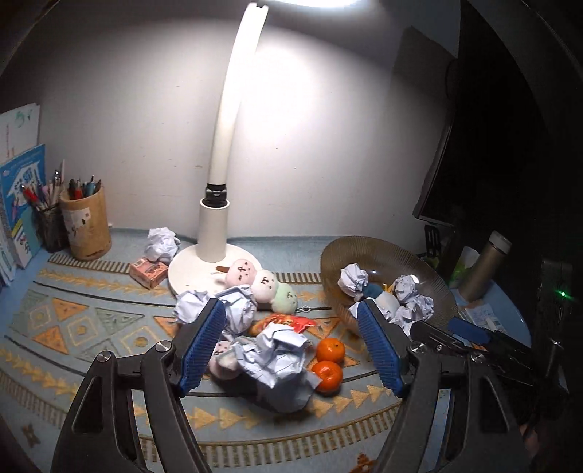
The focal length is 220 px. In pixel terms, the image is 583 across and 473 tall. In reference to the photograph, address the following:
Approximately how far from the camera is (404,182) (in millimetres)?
450

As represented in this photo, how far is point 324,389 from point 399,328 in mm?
182

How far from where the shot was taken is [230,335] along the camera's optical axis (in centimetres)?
25.0

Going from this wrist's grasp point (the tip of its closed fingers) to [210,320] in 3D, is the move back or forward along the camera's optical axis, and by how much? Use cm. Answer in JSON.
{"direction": "back", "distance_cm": 3.3}

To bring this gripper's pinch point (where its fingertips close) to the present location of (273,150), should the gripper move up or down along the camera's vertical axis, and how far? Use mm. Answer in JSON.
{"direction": "up", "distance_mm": 194}

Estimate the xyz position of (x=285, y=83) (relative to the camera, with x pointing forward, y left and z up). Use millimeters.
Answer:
(298, 7, 261)

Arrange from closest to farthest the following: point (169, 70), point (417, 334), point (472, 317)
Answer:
point (417, 334) → point (169, 70) → point (472, 317)

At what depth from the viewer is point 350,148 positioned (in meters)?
0.386

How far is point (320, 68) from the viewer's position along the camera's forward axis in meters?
0.291

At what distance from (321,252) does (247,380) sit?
31.3 centimetres

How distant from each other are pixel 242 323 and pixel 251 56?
0.333 metres

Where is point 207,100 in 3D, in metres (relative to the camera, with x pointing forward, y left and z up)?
(0.288, 0.130, 0.229)

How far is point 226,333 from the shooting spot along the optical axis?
24.8 centimetres

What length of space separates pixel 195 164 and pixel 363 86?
33.3cm

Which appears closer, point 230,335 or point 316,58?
point 230,335

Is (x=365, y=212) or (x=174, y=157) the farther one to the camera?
(x=365, y=212)

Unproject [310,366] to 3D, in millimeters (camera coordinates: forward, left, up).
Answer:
(258, -28, -159)

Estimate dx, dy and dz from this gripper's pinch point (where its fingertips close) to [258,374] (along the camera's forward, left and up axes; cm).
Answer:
(3.1, 2.5, -7.4)

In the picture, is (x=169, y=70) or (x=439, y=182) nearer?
(x=169, y=70)

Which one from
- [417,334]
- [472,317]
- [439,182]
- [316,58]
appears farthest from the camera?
[472,317]

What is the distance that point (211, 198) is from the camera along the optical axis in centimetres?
30.9

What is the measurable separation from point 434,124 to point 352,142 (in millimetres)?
224

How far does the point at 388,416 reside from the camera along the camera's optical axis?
202 mm

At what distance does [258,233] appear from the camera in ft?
1.460

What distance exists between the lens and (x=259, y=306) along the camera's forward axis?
0.324 metres

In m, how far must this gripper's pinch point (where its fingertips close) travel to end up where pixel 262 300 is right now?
0.183

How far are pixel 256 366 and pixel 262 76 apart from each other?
0.390 metres
